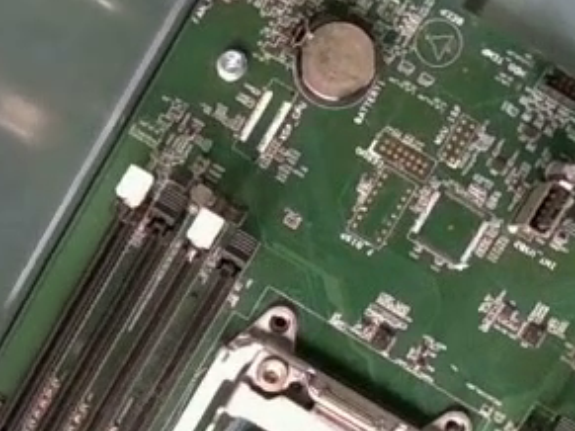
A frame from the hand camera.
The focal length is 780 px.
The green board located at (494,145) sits 0.21 m from the camera.
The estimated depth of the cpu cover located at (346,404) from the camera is 0.21 m.
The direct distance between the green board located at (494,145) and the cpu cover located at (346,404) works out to 0.08 m.
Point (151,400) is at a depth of 0.21 m.
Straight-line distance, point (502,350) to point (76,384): 0.12 m.
